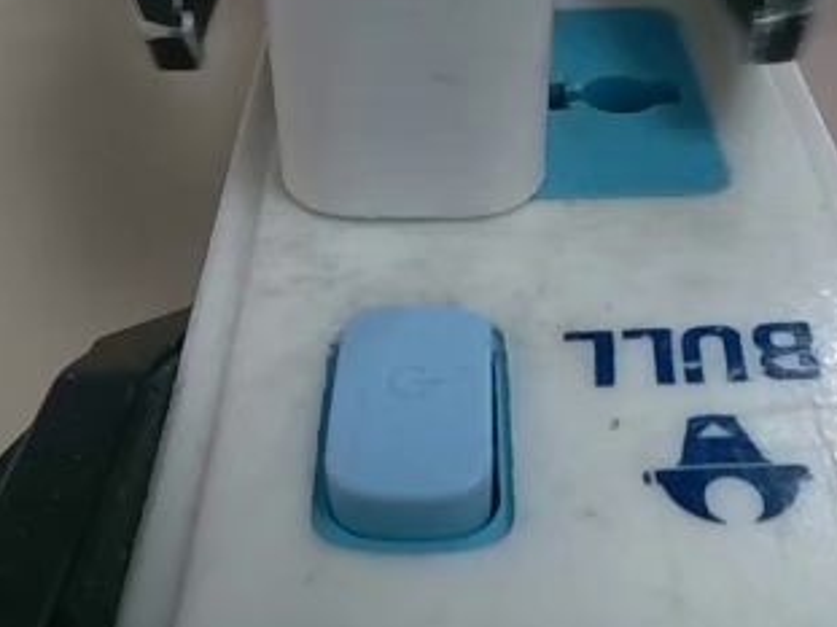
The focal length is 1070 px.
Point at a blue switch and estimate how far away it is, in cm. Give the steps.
Location: (415, 418)
Opposite edges: (324, 426), (504, 426)
Apparent span = 504 − 324 = 180 px
Real span ≈ 1.1 cm
Depth = focal length × real span / apparent span = 1070 × 1.1 / 180 = 6.5 cm
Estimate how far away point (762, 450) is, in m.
0.068
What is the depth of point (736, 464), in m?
0.068
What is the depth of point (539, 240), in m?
0.082
